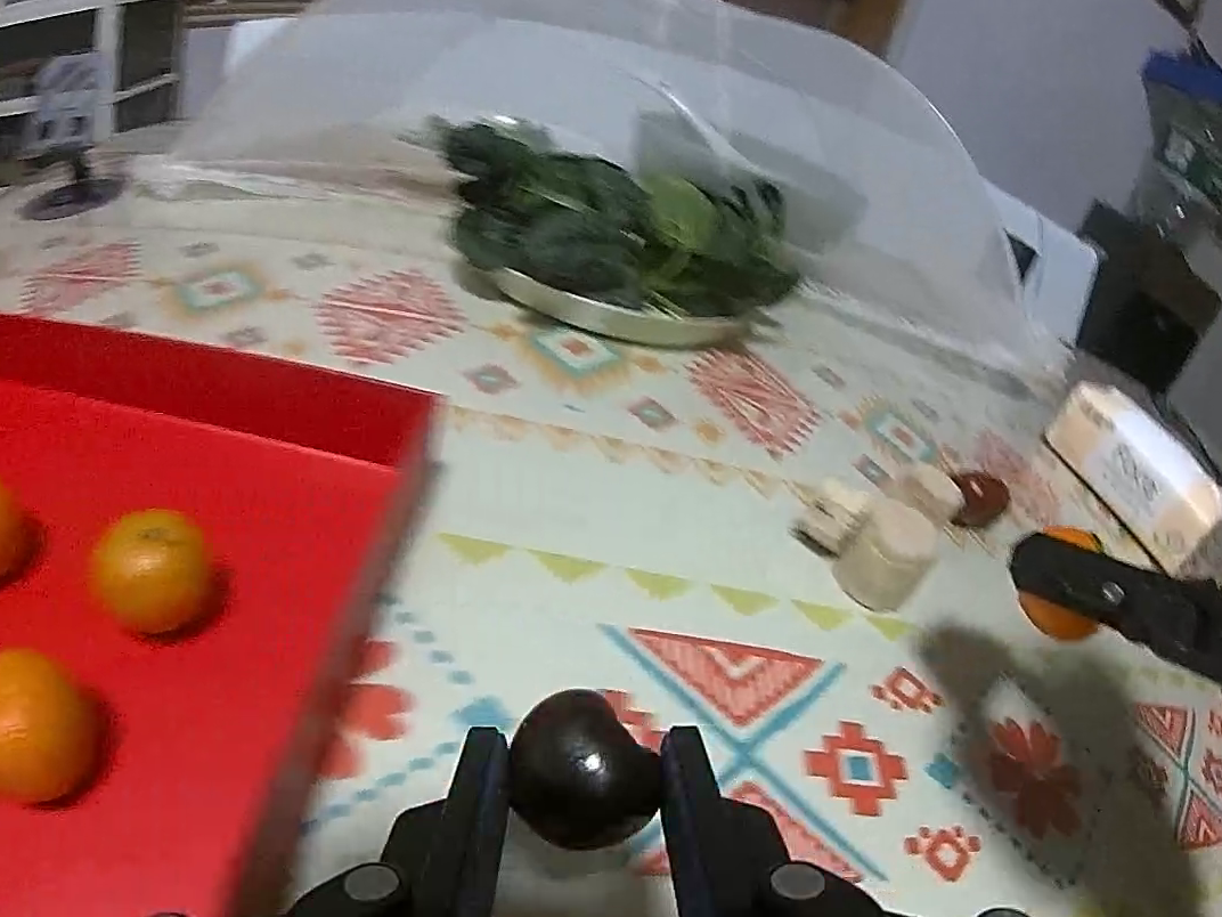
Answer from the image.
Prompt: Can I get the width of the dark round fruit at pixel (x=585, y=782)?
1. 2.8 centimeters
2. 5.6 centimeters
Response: 1

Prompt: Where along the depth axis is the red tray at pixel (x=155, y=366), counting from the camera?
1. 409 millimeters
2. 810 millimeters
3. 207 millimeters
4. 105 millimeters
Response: 3

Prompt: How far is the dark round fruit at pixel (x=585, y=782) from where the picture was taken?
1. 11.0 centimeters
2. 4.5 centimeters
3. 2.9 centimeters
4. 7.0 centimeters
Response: 1

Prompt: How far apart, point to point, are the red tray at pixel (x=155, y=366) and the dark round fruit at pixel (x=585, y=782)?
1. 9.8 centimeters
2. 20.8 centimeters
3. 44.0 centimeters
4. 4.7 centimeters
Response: 2

